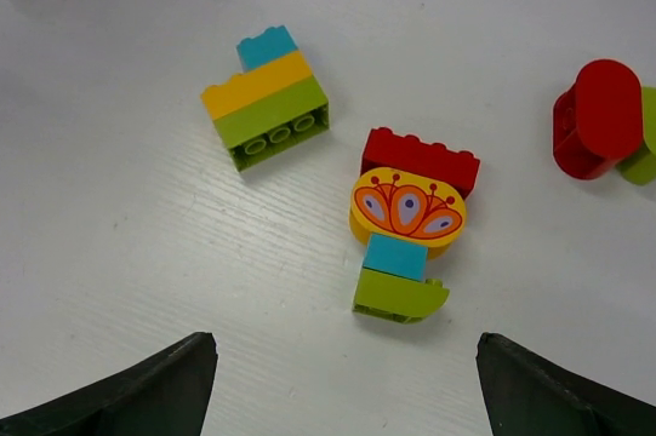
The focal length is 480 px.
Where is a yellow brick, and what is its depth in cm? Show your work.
Position in the image: (244, 90)
Endpoints: (206, 106), (304, 61)
Size in pixels = sqrt((304 - 206)**2 + (106 - 61)**2) = 108 px
True size ~ 6.1 cm
Depth = focal length * true size / size in pixels = 480 * 6.1 / 108 = 27.1 cm
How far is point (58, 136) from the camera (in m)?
0.293
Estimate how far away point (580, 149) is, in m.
0.272
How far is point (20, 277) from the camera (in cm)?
27.4
